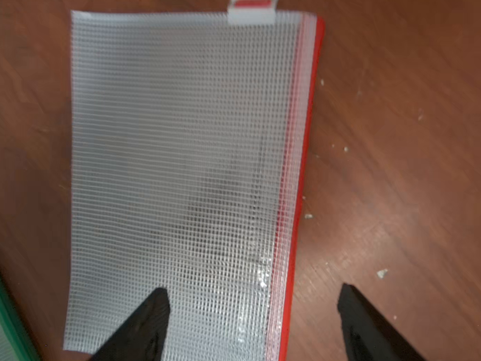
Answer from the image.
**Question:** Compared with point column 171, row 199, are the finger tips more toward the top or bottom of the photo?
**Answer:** bottom

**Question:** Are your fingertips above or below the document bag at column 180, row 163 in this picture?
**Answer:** below

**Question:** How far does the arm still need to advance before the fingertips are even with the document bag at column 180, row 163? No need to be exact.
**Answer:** 9 centimetres

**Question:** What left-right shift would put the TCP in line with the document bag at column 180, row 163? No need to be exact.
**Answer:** 6 centimetres to the left

